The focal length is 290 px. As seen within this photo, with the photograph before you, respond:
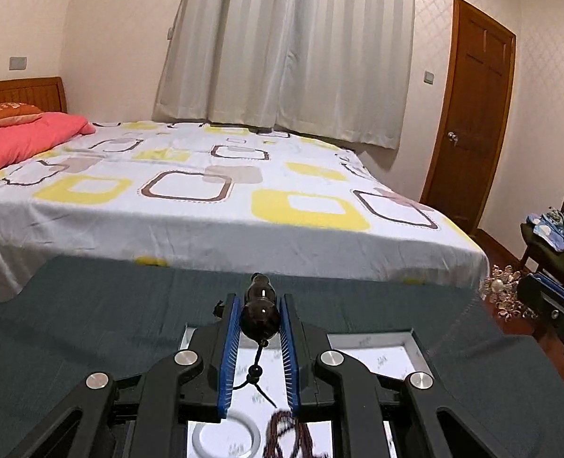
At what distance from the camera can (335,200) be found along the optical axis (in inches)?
29.47

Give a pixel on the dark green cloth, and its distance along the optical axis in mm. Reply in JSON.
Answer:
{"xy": [25, 352], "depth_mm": 242}

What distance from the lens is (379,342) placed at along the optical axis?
1.269 ft

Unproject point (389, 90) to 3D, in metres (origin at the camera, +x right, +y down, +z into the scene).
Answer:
(0.750, -0.942, 1.739)

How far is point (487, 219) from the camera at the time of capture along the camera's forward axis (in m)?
2.319

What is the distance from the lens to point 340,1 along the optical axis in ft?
4.707

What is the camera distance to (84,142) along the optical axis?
3.575 feet

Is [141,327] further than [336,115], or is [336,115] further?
[336,115]

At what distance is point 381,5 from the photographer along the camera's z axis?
1460mm

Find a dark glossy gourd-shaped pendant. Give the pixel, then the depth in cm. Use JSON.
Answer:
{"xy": [258, 311], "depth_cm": 11.0}

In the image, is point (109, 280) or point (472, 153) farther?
point (472, 153)

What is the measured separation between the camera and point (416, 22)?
1.555m

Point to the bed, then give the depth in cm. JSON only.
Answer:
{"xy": [189, 205], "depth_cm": 60.2}

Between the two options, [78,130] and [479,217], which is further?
[479,217]

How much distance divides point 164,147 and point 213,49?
94.4cm

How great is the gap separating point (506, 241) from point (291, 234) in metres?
2.564

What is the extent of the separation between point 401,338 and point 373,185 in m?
0.717

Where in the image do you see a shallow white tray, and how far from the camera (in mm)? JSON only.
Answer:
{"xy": [397, 352], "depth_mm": 385}

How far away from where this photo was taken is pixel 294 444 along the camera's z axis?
244mm

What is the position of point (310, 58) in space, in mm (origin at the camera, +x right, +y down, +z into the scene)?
(194, -1067, 1593)

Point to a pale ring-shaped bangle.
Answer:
[226,440]

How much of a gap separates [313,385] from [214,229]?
0.500m

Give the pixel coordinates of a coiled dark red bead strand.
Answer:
(291,443)
